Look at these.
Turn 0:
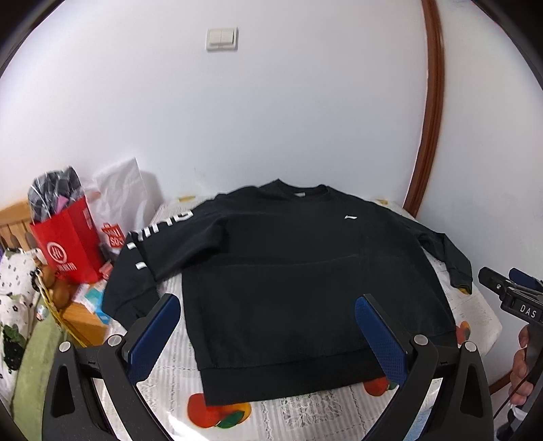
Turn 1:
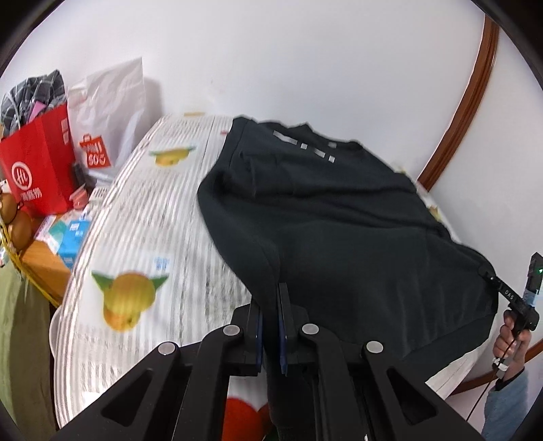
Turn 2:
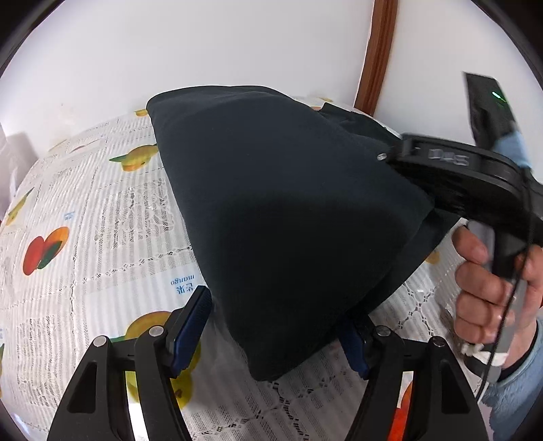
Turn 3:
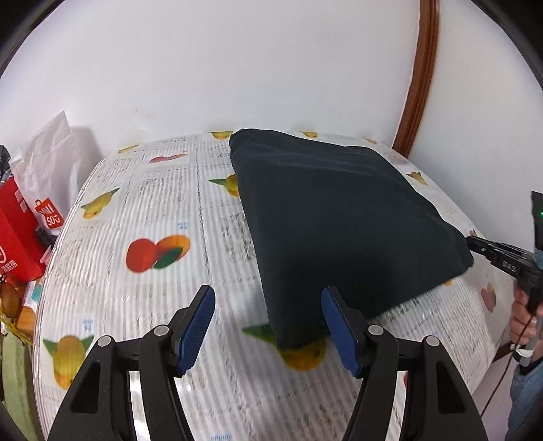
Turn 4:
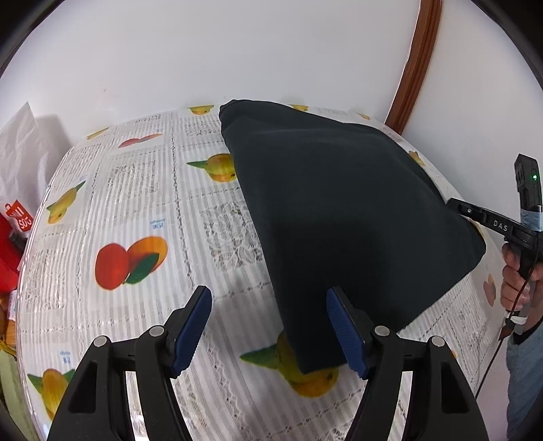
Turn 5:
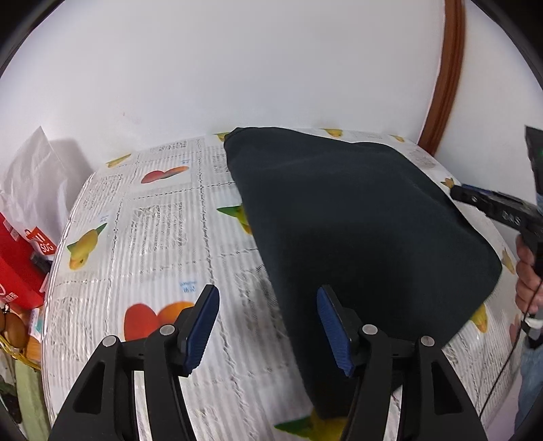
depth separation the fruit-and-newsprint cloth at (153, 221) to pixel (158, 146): 5.1in
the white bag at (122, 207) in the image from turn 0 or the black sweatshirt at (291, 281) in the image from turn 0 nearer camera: The black sweatshirt
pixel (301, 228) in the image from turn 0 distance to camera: 20.5in
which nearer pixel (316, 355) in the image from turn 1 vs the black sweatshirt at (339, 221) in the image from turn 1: Pixel (316, 355) in the image from turn 1
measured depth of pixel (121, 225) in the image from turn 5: 9.1in
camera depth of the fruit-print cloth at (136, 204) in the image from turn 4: 8.0in
